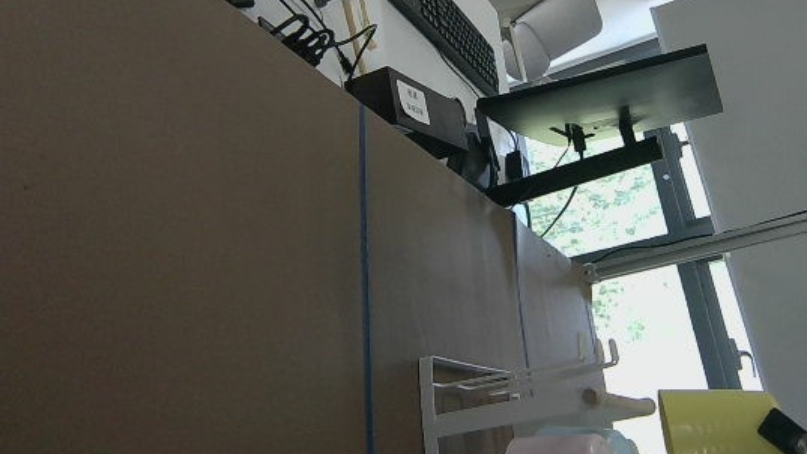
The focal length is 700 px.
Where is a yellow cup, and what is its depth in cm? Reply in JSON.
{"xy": [719, 453], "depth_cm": 51.9}
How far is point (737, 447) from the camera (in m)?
0.522
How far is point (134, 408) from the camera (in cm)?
39.0
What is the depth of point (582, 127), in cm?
115.8
